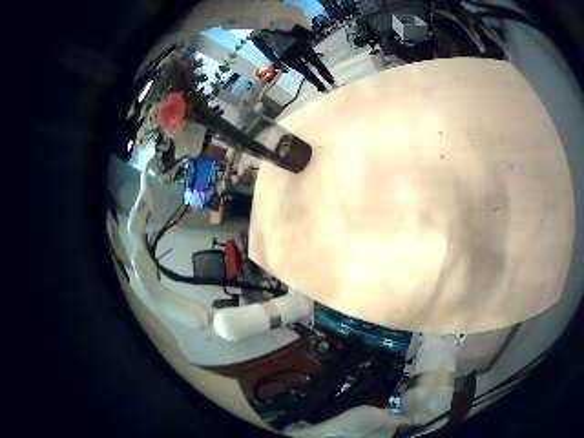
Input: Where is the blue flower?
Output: The flower is red, not blue.
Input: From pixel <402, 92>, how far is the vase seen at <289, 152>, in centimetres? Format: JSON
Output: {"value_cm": 37.5}
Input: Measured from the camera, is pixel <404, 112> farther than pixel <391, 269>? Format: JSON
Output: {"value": true}
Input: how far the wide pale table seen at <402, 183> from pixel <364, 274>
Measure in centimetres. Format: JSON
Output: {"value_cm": 21.9}
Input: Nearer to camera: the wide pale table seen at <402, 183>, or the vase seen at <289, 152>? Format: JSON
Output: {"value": "wide pale table"}
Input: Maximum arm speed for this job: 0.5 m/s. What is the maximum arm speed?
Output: The maximum arm speed is 0.5 m/s.
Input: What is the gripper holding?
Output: Nothing that can be seen.
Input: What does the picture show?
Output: A fisheye view of a cluttered indoor workspace with a pale wooden tabletop, a red flower, a robot arm and a person's legs in the background.
